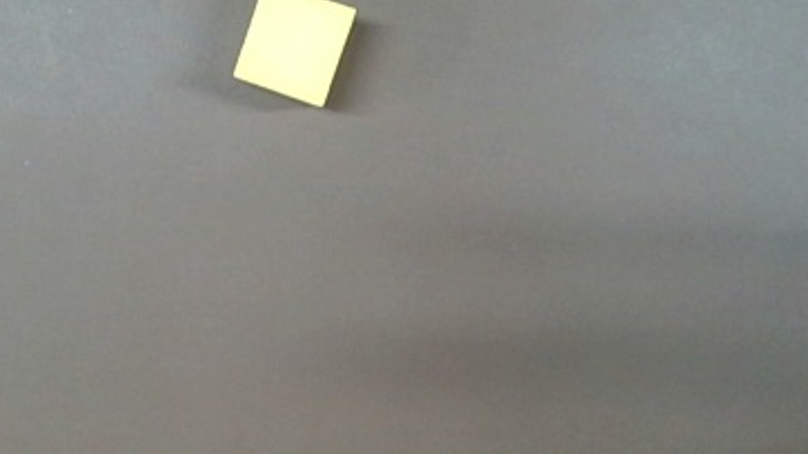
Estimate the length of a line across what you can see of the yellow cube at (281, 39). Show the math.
Actual size ≈ 5.9 cm
Endpoints: (249, 28), (340, 59)
Size in the image = sqrt((340 - 249)^2 + (59 - 28)^2) = 96 px
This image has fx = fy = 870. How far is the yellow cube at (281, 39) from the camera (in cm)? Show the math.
Distance from the camera = focal length * actual size / size in the image = 870 * 5.9 / 96 = 53.5 cm
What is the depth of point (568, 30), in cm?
59.1
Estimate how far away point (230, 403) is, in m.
0.63
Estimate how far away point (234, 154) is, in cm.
60.0
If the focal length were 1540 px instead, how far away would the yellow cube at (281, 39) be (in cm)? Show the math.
Distance from the camera = focal length * actual size / size in the image = 1540 * 5.9 / 96 = 94.6 cm
